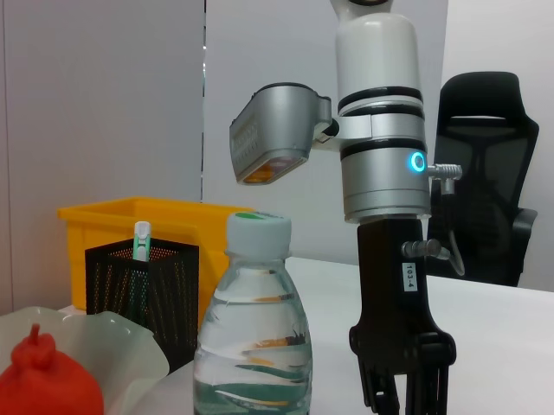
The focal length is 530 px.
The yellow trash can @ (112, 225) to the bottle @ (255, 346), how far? 36.8 centimeters
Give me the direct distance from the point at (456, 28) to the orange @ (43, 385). 230.8 centimeters
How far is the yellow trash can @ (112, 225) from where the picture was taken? 56.8 centimeters
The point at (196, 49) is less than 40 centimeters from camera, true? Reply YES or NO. NO
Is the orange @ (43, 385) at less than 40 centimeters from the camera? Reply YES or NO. YES
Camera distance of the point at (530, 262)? 228.8 centimeters
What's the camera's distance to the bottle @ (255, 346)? 24.1 centimeters
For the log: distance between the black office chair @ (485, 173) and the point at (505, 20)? 64.1 centimeters
